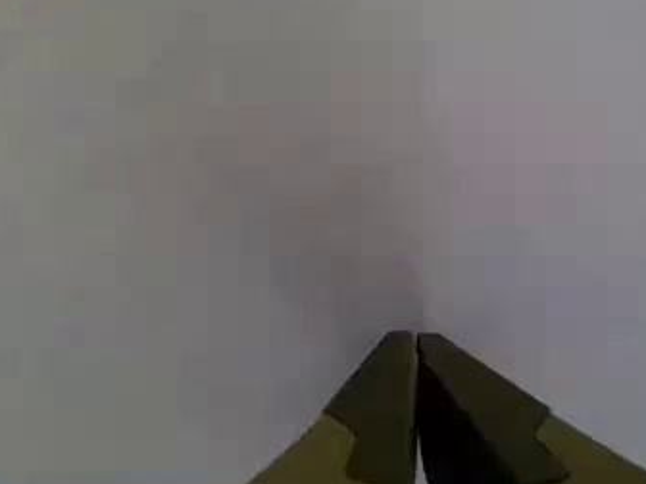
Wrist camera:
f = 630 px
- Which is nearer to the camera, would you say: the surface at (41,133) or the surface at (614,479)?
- the surface at (614,479)
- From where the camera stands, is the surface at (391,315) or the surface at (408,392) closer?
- the surface at (408,392)
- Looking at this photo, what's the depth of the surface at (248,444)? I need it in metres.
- 0.109 m
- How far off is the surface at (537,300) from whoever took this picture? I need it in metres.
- 0.112 m
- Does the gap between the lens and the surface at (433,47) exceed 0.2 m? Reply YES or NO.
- NO
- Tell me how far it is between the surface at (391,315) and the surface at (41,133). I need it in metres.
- 0.066 m
